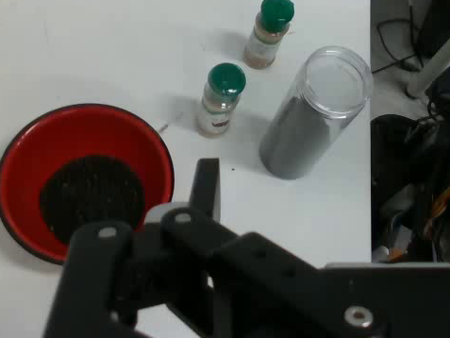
Question: Can I get the width of the jar at column 226, row 80 (cm)? Tell me briefly.
Answer: roughly 3.5 cm

